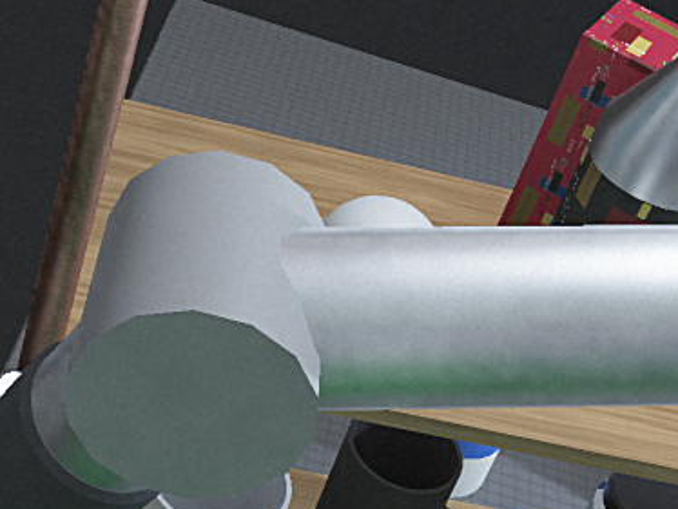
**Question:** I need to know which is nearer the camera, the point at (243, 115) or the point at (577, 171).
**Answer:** point at (577, 171)

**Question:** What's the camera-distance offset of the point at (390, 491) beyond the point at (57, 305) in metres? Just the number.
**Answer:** 0.269

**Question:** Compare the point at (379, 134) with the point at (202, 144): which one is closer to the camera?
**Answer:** point at (202, 144)

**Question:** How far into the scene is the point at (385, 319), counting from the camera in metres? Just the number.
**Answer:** 0.472

